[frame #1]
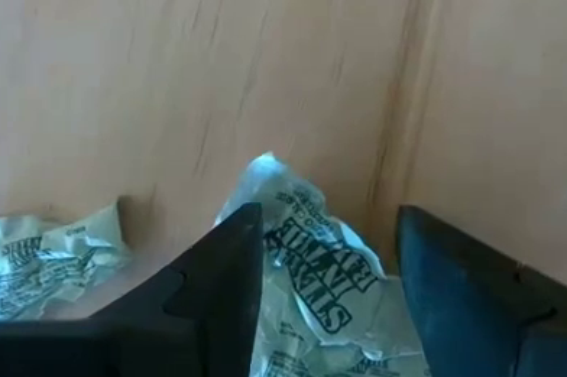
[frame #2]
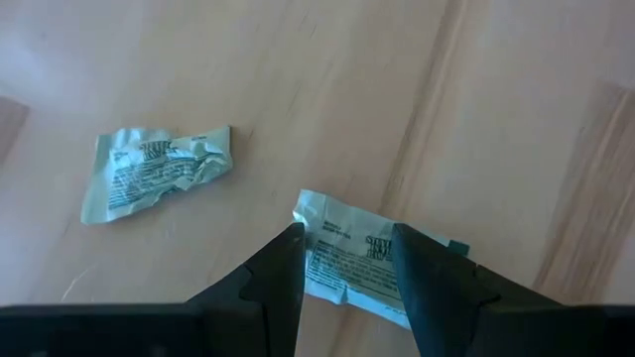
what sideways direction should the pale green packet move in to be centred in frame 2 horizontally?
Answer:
right
